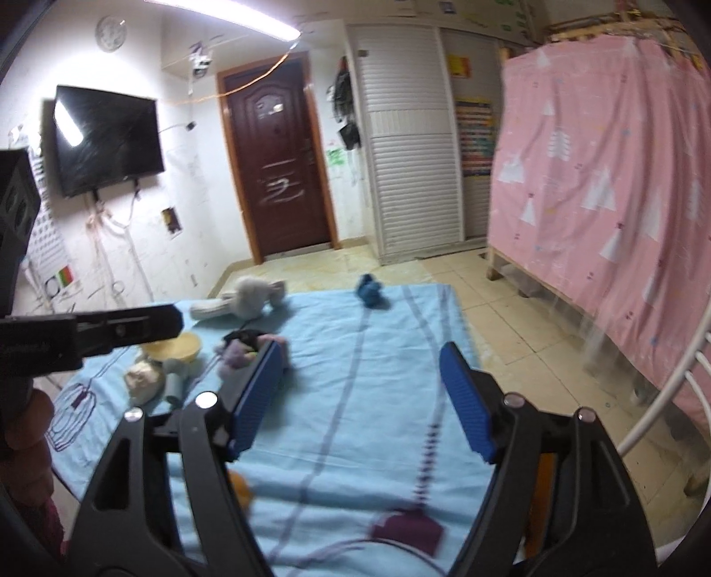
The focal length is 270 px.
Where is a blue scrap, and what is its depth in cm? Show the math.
Pixel: (370, 291)
Opposite edges: (359, 281), (380, 302)
Size in the image = √((380 - 359)² + (302 - 281)²) = 30 px
Actual size ≈ 3.8 cm
Distance = focal length × actual size / size in the image = 270 × 3.8 / 30 = 34.2 cm
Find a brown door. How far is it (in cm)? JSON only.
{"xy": [278, 156], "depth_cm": 236.4}
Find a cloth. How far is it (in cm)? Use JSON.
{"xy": [356, 422], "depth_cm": 19.5}
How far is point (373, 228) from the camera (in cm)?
218.7
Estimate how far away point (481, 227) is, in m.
2.261
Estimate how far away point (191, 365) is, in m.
0.272
